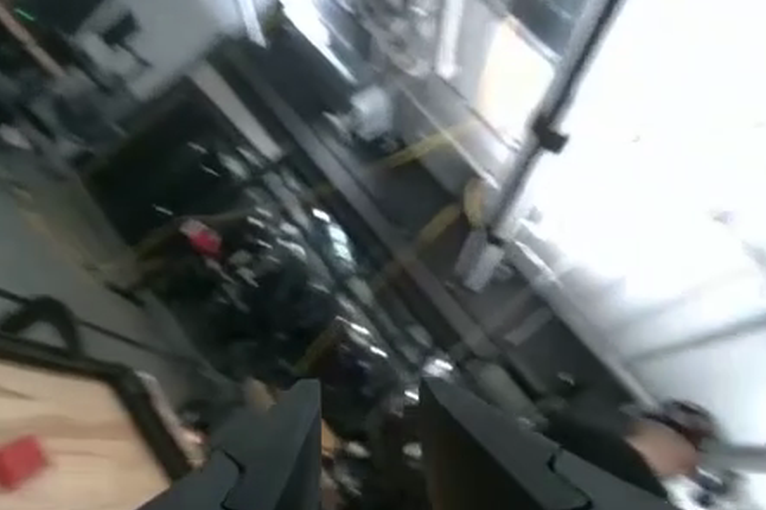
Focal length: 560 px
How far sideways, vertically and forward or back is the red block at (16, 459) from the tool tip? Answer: 0.258 m left; 0.211 m down; 0.279 m forward
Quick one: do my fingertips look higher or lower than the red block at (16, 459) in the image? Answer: higher
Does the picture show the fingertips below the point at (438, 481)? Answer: no
